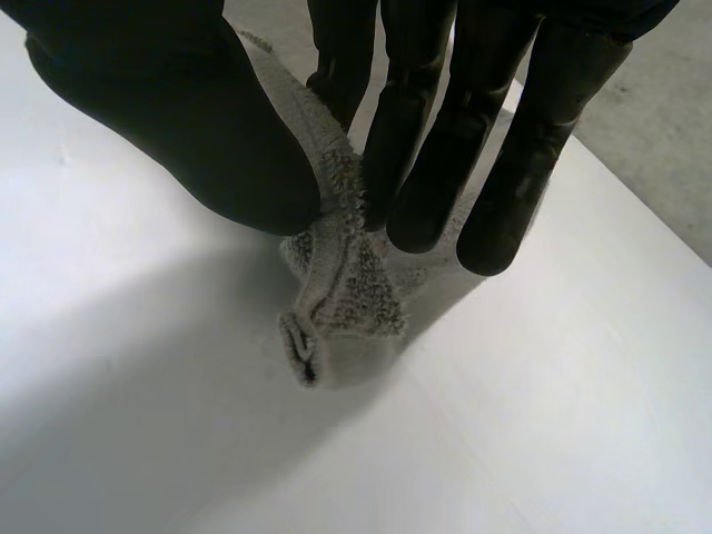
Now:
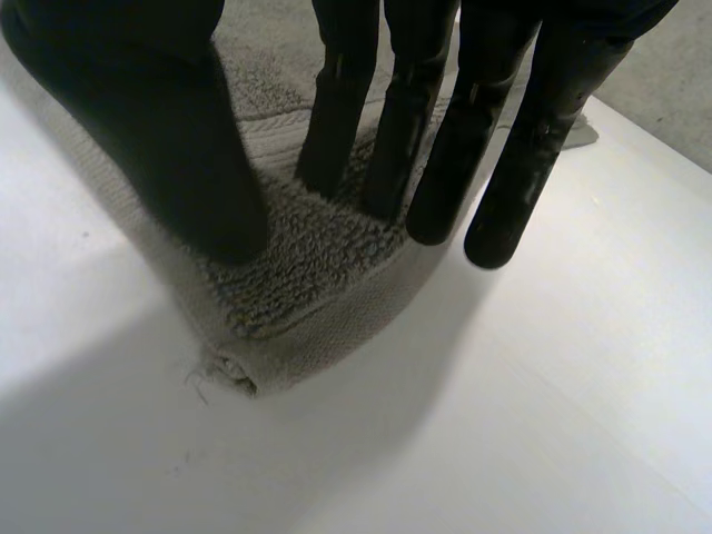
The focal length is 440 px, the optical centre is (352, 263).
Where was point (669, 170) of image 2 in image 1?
[689, 282]
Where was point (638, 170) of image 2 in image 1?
[659, 281]
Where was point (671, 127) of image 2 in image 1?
[700, 235]
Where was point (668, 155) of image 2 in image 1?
[691, 264]
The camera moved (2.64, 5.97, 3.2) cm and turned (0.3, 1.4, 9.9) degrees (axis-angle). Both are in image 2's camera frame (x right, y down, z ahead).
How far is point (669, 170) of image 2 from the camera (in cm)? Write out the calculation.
Same point in image 1: (689, 282)
Lens distortion: small
Corrected for the turn = (689, 282) rotated by (-0.3, -1.4, -9.9) degrees = (671, 228)
Parallax in y = 228 - 170 = 58 px
Pixels from centre = 228 - 263 = -35 px
Depth = (focal length × move down - pixels from centre × move ahead) / parallax = (440 × 5.97 - (-35) × 3.2) / 58 = (2626.8 - (-112)) / 58 = 2738.8 / 58 = 47.2 cm
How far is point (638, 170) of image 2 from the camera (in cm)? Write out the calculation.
Same point in image 1: (659, 281)
Lens distortion: small
Corrected for the turn = (659, 281) rotated by (-0.3, -1.4, -9.9) degrees = (642, 232)
Parallax in y = 232 - 170 = 62 px
Pixels from centre = 232 - 263 = -31 px
Depth = (focal length × move down - pixels from centre × move ahead) / parallax = (440 × 5.97 - (-31) × 3.2) / 62 = (2626.8 - (-99.2)) / 62 = 2726 / 62 = 44.0 cm
